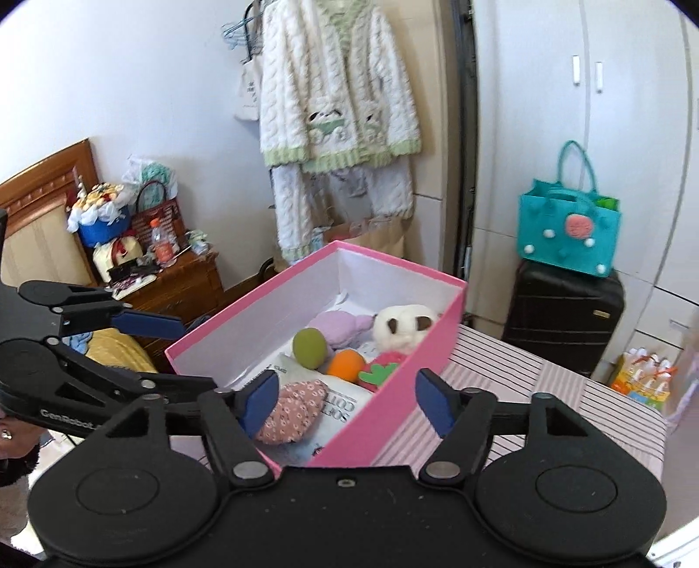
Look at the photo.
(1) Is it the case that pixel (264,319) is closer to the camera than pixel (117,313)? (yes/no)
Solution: No
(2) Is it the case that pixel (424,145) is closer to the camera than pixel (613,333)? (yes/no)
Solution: No
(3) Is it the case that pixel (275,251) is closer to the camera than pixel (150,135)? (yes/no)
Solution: No
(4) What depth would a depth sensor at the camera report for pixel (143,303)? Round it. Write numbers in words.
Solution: Ninety-five centimetres
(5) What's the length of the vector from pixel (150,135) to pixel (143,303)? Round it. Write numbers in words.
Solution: Sixty-nine centimetres
